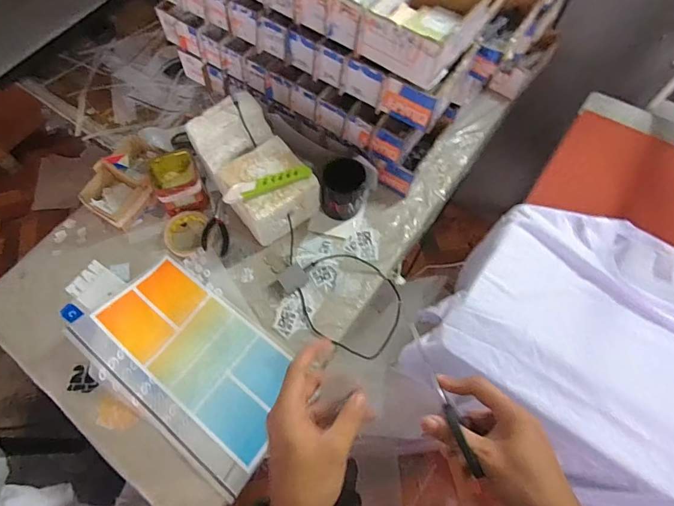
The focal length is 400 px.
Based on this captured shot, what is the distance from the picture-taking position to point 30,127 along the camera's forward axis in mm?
1634

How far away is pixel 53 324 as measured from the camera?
676 millimetres

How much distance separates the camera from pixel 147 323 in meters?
0.707

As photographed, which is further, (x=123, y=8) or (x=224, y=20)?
(x=123, y=8)

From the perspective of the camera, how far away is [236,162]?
0.711 m

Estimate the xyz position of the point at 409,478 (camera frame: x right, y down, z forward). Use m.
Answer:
(0.216, 0.688, 1.236)

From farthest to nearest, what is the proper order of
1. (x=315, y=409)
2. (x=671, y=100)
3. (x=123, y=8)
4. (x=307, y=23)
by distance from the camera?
(x=123, y=8)
(x=671, y=100)
(x=307, y=23)
(x=315, y=409)

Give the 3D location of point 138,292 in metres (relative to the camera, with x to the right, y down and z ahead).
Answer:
(-0.371, 0.073, 0.703)

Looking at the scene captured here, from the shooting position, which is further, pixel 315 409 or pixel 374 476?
pixel 374 476

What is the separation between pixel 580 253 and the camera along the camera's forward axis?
0.629m

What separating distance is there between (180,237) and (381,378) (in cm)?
50.8

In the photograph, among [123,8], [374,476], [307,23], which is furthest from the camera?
[374,476]

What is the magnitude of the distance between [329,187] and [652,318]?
512mm

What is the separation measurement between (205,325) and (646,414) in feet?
2.137

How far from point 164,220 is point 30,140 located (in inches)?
56.09

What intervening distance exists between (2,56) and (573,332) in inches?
52.17

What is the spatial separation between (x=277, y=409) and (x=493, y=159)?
1292 millimetres

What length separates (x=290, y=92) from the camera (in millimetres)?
761

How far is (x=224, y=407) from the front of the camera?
0.640 m

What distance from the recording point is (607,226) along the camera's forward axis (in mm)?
647

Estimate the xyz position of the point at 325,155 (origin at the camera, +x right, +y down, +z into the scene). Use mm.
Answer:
(-27, -207, 844)

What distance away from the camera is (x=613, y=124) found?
2.441 ft

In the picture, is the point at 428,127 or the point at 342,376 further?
the point at 342,376
